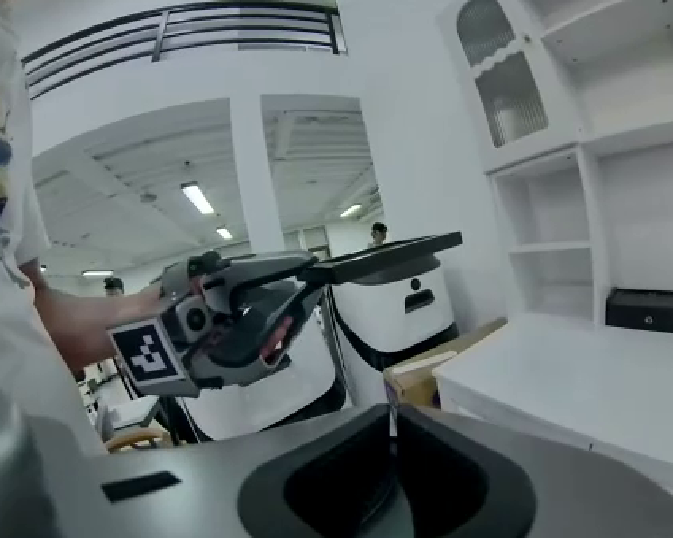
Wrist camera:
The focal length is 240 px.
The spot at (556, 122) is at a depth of 0.374 m.
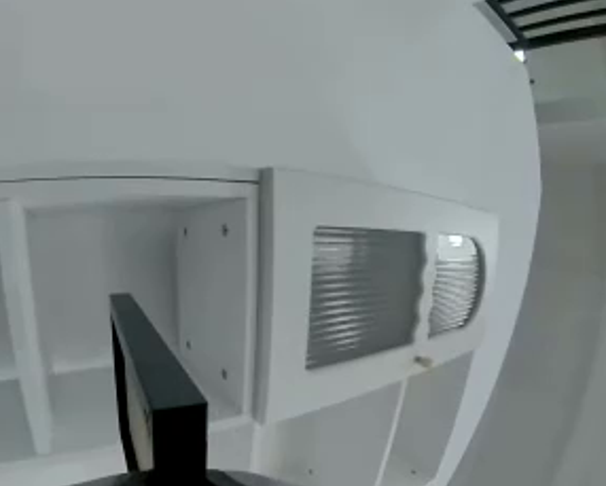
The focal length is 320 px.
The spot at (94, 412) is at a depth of 0.281 m.
